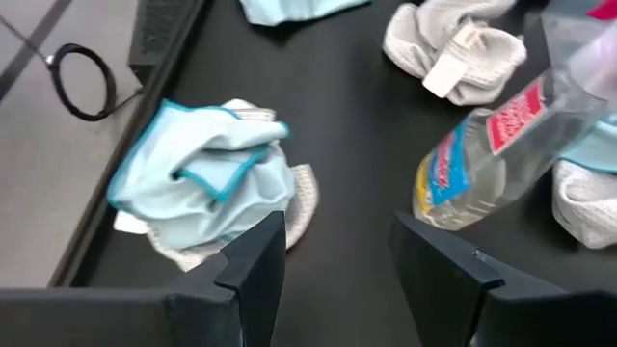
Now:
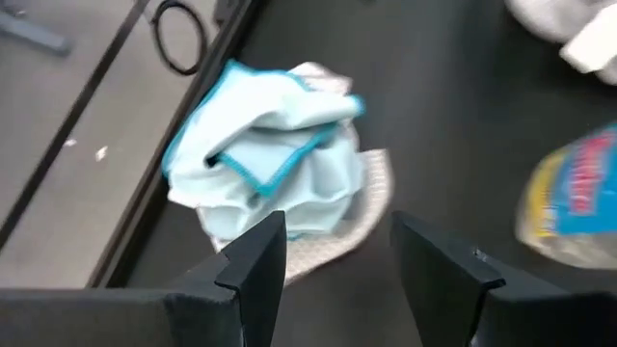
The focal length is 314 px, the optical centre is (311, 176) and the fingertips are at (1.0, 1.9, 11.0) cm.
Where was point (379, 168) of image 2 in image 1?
[305, 178]
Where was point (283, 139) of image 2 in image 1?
[229, 157]
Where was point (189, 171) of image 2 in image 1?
[152, 187]
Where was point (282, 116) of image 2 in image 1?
[228, 138]
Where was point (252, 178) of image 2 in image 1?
[210, 187]
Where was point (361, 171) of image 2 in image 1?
[292, 180]
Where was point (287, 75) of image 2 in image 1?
[221, 109]
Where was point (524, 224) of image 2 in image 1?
[417, 206]
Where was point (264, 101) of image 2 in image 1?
[209, 128]
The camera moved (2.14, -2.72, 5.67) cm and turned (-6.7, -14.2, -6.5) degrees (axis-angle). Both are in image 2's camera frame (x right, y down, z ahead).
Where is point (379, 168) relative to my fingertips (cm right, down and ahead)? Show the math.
In image 1: (305, 178)
Lens distortion: small
With the camera's turn undone = (305, 178) rotated by (6.7, 14.2, 6.5) degrees = (386, 144)
Disparity in y = 144 - 168 = -24 px
Pixels from centre = 144 - 176 = -32 px
Depth = (focal length × move down - pixels from centre × move ahead) / disparity = (314 × (-2.72) - (-32) × 5.67) / (-24) = (-854.08 - (-181.44)) / (-24) = -672.64 / (-24) = 28.0 cm
Right of the camera = (x - centre x) × depth / focal length = (379 - 311) × 28.0 / 314 = 6.1 cm
Down from the camera = (y - centre y) × depth / focal length = (168 - 176) × 28.0 / 314 = -0.7 cm
From the fingertips = (right, down, depth) - fingertips = (6.1, -0.7, 28.0) - (1.0, 1.9, 11.0) = (5.1, -2.6, 17.0) cm
If I closed now, would that point be between the fingertips? no
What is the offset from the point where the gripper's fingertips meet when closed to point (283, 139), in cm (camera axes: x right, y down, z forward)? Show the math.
In image 1: (229, 157)
Lens distortion: small
With the camera's turn undone = (229, 157) rotated by (6.7, 14.2, 6.5) degrees = (313, 116)
Disparity in x = 313 - 283 = 30 px
Pixels from centre = 313 - 311 = 2 px
Depth = (focal length × move right - pixels from centre × move ahead) / disparity = (314 × 2.14 - 2 × 5.67) / 30 = (671.96 - 11.34) / 30 = 660.62 / 30 = 22.0 cm
Right of the camera = (x - centre x) × depth / focal length = (283 - 311) × 22.0 / 314 = -2.0 cm
Down from the camera = (y - centre y) × depth / focal length = (139 - 176) × 22.0 / 314 = -2.6 cm
From the fingertips = (right, down, depth) - fingertips = (-2.0, -2.6, 22.0) - (1.0, 1.9, 11.0) = (-3.0, -4.5, 11.0) cm
If I closed now, would that point be between the fingertips? no
